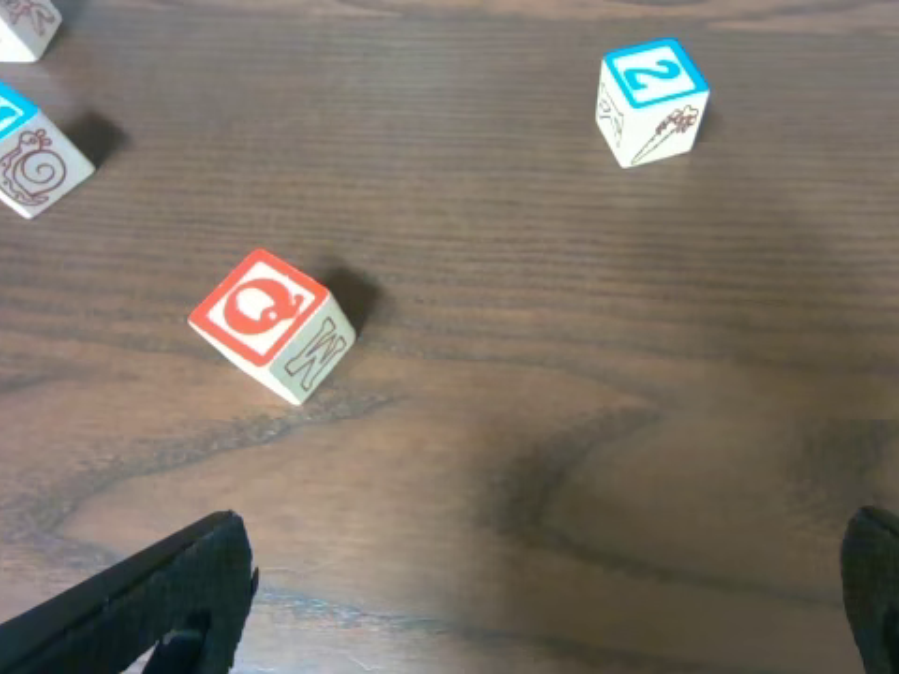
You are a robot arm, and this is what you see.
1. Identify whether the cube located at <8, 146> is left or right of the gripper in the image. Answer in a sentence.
Measured against the claw, the cube located at <8, 146> lies left.
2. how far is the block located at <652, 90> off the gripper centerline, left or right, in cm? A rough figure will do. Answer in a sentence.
The side offset from the fingertips to the block located at <652, 90> works out to 4 cm to the right.
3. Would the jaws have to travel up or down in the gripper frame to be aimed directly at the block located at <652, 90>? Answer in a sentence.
For pointing at the block located at <652, 90>, the required vertical shift in gripper coordinates is up.
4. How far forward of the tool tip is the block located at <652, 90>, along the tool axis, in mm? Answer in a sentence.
The axial distance from the jaws to the block located at <652, 90> is 152 mm.
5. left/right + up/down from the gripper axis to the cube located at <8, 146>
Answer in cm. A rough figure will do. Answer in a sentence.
To center the cube located at <8, 146> on the tool axis, the gripper moves 18 cm to the left and 4 cm up.
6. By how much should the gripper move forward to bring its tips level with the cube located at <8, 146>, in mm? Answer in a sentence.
For the fingertips to be even with the cube located at <8, 146>, the arm must advance 139 mm.
